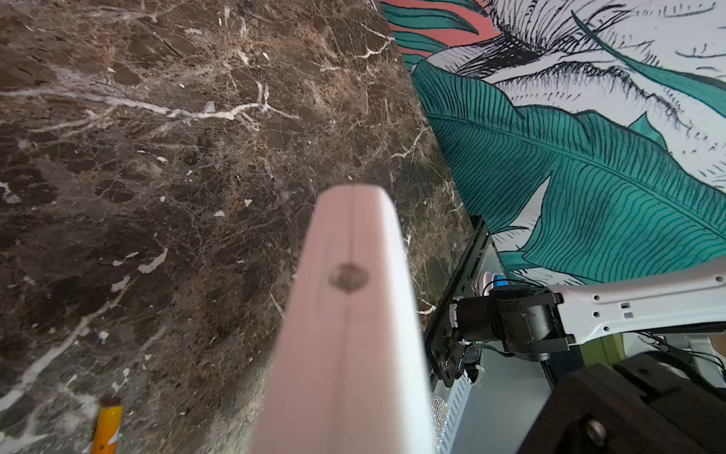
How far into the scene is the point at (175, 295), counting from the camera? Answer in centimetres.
around 20.3 centimetres
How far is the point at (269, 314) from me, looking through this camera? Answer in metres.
around 0.252 metres
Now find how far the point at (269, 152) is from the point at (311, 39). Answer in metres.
around 0.187 metres
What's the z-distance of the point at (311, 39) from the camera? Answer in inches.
around 15.2 inches
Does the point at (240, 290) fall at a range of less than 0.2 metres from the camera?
nope
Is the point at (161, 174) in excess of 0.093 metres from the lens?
yep
